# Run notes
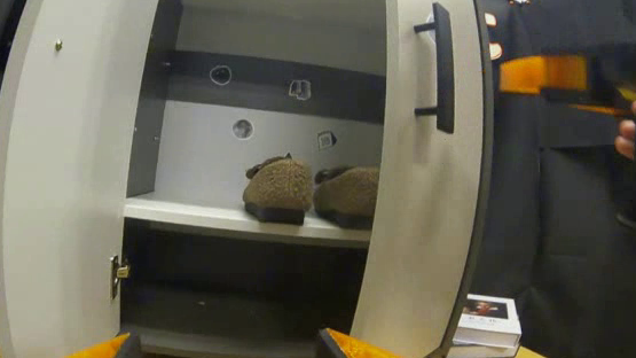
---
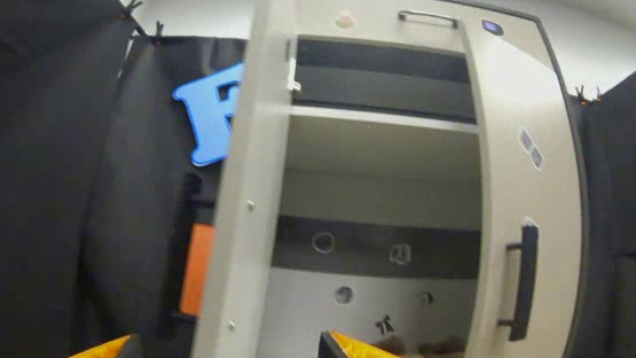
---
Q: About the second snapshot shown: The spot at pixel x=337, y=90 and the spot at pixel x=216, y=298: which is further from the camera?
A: The spot at pixel x=337, y=90 is the more distant one.
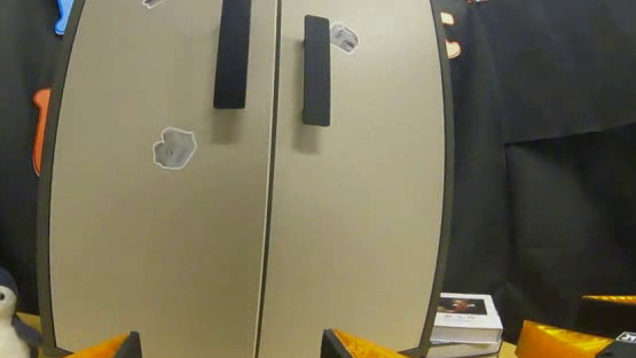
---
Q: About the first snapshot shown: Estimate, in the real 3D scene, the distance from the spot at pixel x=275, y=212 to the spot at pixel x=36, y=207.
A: I'd say 0.290 m.
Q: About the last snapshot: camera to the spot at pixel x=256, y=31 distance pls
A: Its depth is about 0.341 m.
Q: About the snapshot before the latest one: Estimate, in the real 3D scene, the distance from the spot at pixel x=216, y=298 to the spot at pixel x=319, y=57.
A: I'd say 0.593 m.
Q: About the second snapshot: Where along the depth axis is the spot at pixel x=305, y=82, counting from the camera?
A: Looks like 0.684 m.
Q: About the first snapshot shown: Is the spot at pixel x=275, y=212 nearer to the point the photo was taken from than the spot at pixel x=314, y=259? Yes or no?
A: yes
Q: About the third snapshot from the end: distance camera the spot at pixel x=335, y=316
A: Close to 0.613 m.
